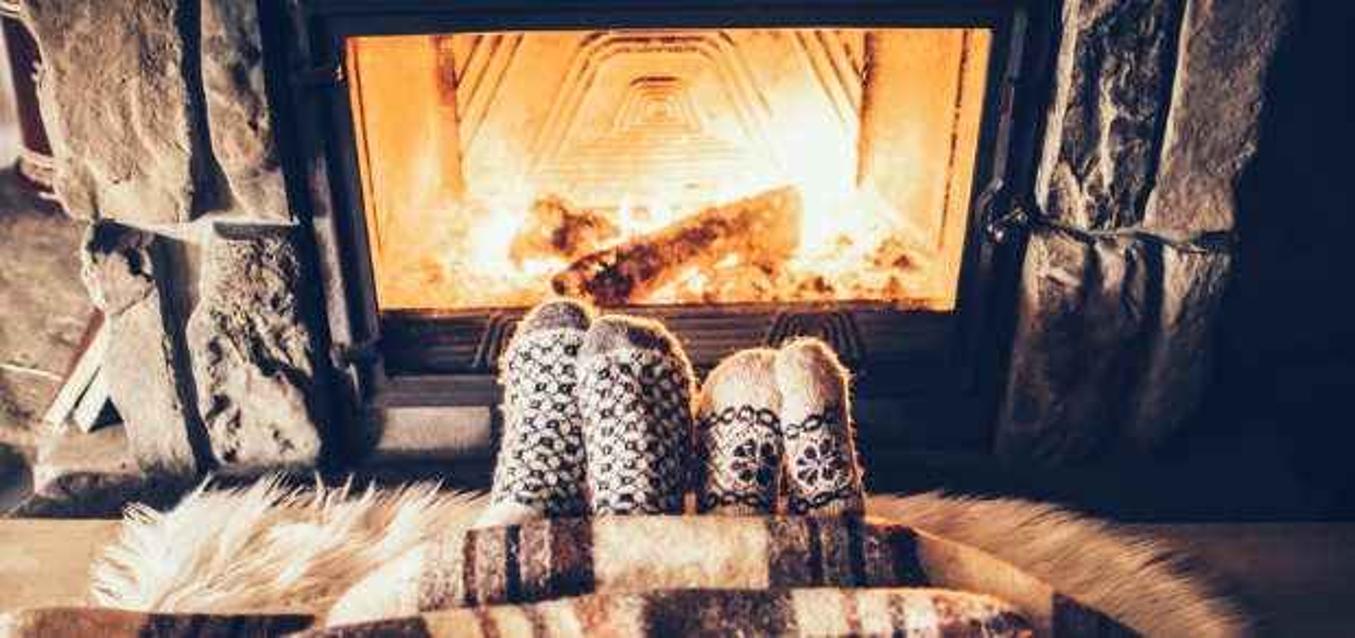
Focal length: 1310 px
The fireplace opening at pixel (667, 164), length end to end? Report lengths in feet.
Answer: 2.3
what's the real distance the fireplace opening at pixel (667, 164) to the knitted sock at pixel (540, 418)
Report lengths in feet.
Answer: 1.2
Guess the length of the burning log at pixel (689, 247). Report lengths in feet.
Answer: 1.0
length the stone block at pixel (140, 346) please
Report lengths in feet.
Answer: 0.9
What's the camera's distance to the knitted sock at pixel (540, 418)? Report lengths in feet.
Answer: 4.3
